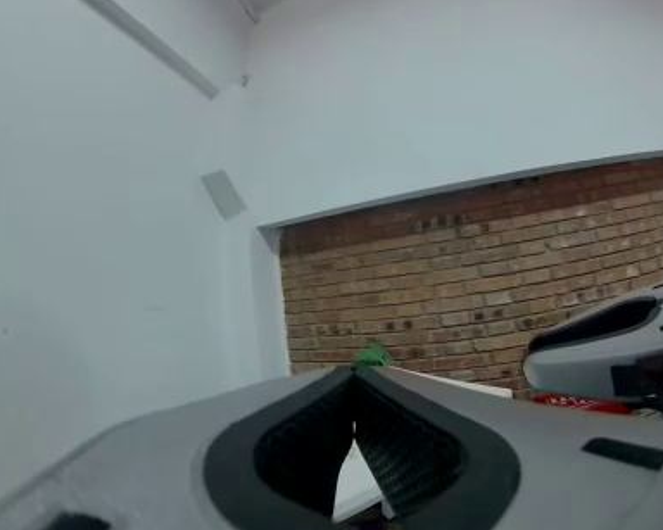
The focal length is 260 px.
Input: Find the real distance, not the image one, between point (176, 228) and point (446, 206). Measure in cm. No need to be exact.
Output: 112 cm.
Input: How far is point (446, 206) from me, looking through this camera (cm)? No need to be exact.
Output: 103 cm.
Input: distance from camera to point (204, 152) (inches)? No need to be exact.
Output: 43 in.
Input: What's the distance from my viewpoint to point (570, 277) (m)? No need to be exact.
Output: 0.81 m.
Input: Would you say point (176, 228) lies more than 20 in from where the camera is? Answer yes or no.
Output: Yes.
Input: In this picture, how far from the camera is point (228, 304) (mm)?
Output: 1160 mm.
